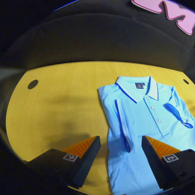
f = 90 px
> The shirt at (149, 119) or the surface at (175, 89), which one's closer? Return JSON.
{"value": "shirt at (149, 119)"}
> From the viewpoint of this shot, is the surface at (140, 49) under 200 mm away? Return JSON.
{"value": false}
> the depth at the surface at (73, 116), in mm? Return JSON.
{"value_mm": 210}
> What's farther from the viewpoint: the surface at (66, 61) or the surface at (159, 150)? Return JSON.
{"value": "surface at (66, 61)"}
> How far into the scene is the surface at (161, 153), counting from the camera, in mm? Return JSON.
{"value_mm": 58}
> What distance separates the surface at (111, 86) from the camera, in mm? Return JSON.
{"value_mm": 270}
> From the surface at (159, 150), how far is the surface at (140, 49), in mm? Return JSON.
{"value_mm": 384}
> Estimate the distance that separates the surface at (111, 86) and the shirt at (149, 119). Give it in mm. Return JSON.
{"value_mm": 160}
